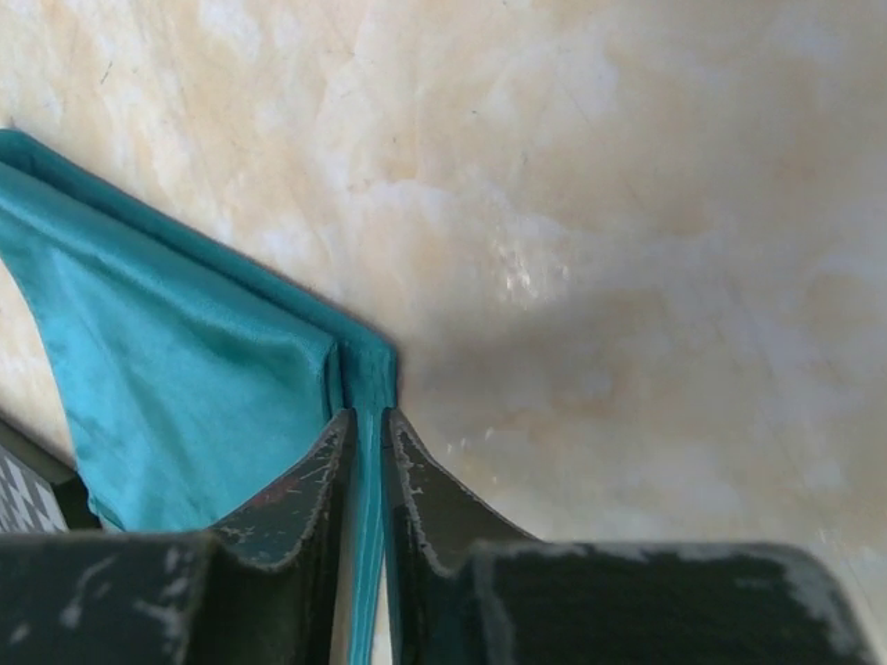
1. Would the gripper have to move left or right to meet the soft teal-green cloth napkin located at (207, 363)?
left
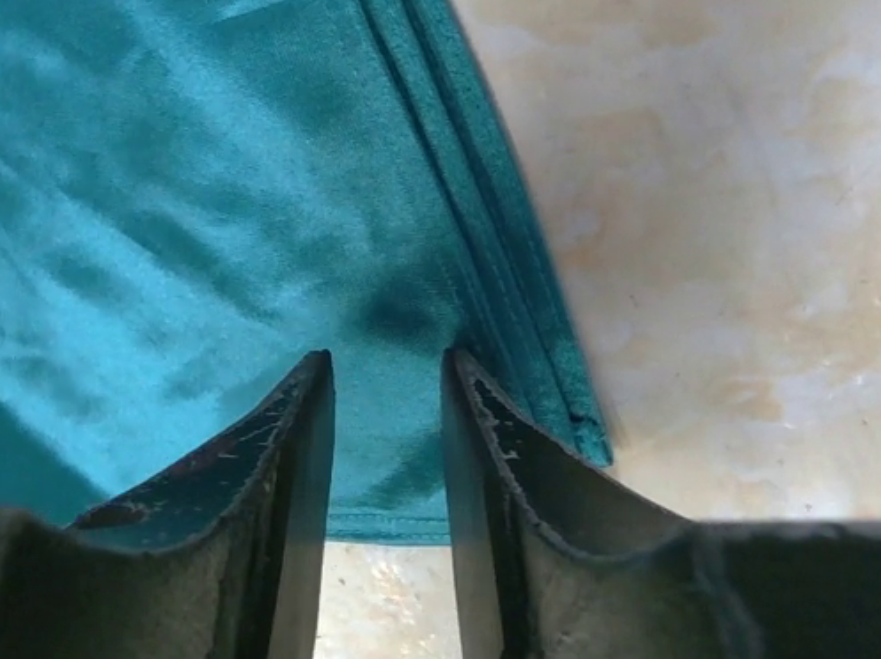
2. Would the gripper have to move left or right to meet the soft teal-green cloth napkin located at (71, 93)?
left
